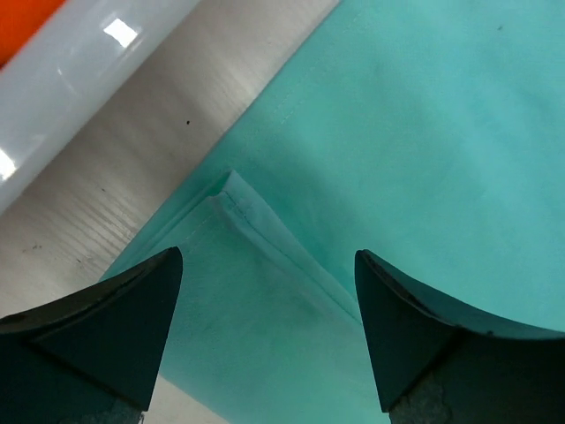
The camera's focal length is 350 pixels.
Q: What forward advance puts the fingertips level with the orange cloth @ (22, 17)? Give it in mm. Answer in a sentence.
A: I'd say 66 mm.
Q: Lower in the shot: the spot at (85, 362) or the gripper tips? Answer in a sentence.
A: In the shot, the spot at (85, 362) appears lower than the gripper tips.
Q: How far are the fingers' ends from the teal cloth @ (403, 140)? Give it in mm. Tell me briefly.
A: Looks like 98 mm.
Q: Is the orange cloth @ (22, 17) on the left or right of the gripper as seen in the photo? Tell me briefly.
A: From what I can see, left.
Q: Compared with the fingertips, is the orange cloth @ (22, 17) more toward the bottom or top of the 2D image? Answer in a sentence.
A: The orange cloth @ (22, 17) is closer to the top edge than the fingertips.
